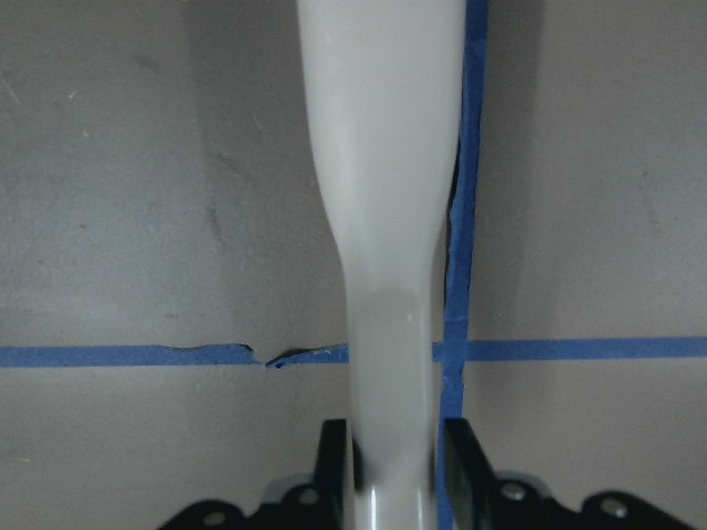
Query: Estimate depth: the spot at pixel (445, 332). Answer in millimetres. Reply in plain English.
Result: About 208 millimeters.
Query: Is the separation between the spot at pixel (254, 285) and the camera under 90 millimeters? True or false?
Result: false
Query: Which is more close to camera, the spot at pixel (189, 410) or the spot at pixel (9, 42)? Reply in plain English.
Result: Pretty sure it's the spot at pixel (9, 42).
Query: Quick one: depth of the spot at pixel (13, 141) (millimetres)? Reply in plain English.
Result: Close to 180 millimeters.
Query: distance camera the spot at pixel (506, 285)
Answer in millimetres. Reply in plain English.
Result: Maybe 200 millimeters.
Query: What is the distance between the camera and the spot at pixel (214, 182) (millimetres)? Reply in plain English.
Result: 185 millimeters, roughly.
